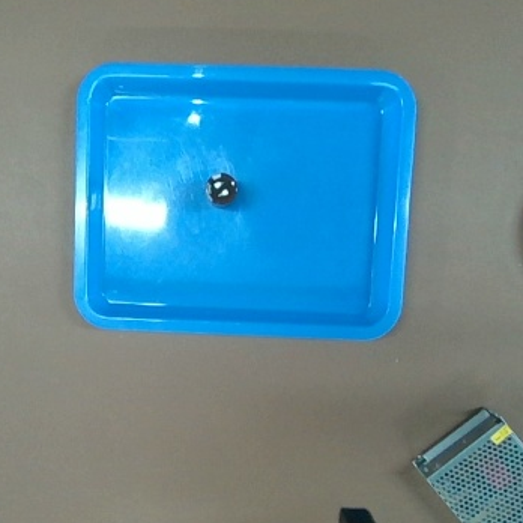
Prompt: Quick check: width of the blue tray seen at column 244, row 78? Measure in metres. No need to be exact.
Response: about 0.34 metres

